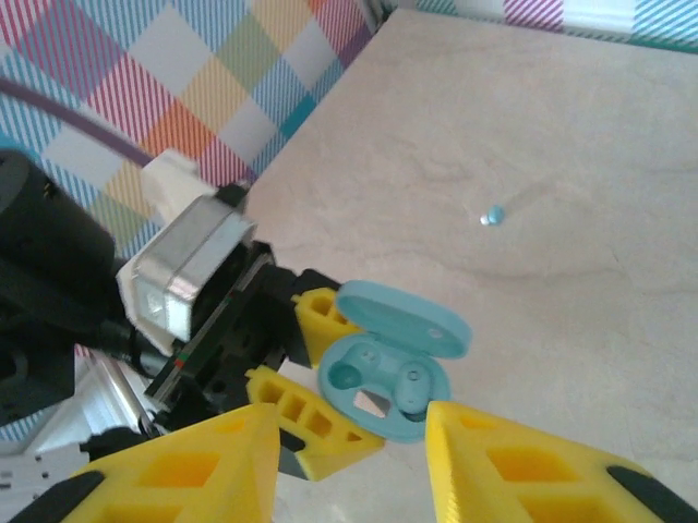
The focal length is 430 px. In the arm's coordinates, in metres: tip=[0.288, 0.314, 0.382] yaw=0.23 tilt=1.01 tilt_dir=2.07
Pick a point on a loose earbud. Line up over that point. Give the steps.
Loose earbud: pixel (493, 216)
Going straight down, the gripper lands at: (512, 474)
Gap right in the picture ≈ 0.029 m (measured parallel to the ground, though from here the point appears left of the landing spot)
Gap up in the picture ≈ 0.266 m
Picture right, in the arm's axes = (cos(yaw), sin(yaw)) = (cos(0.23), sin(0.23)) = (0.974, 0.228)
Picture up, in the arm's axes = (-sin(yaw), cos(yaw)) = (-0.228, 0.974)
Move = gap right * picture right + gap up * picture up = 0.029 * (0.974, 0.228) + 0.266 * (-0.228, 0.974) = (-0.032, 0.266) m
New position = tip + move = (0.288, 0.314) + (-0.032, 0.266) = (0.256, 0.580) m
Distance to move = sqrt((-0.032)^2 + 0.266^2) = 0.268 m
Lined up to begin with (within 0.02 m)? 0.268 >= 0.02, so no
